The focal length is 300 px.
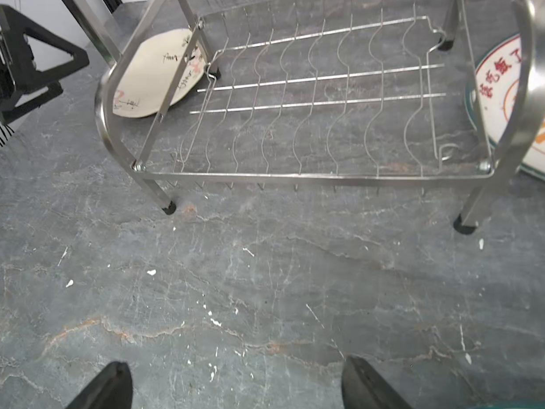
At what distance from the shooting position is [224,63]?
18.77 inches

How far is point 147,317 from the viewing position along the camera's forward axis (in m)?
0.299

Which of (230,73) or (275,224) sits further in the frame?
(230,73)

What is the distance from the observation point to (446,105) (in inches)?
13.73

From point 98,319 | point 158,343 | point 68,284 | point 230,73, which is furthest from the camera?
point 230,73

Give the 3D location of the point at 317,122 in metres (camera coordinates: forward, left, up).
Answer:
(0.377, -0.053, 0.095)

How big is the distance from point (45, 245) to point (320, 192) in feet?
1.243

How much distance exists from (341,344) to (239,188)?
0.187 meters

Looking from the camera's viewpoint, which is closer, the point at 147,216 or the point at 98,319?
the point at 98,319

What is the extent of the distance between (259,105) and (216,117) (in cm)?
6.4

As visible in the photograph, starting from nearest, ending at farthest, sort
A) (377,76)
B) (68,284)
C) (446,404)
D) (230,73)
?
(446,404) < (68,284) < (377,76) < (230,73)

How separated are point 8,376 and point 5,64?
31.3 cm

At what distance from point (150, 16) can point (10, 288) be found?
0.373 m

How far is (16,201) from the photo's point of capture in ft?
1.427

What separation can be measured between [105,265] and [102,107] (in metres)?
0.186

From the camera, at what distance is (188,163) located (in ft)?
1.281

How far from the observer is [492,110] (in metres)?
0.321

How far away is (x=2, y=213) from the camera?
0.429 m

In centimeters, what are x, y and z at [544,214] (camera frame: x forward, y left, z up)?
(27.6, -22.3, -0.8)

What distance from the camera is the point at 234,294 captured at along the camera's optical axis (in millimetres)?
294

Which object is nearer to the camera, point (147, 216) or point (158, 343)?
point (158, 343)

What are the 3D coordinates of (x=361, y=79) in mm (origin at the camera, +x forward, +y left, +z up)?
(394, -110, 149)

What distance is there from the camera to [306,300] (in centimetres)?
27.9
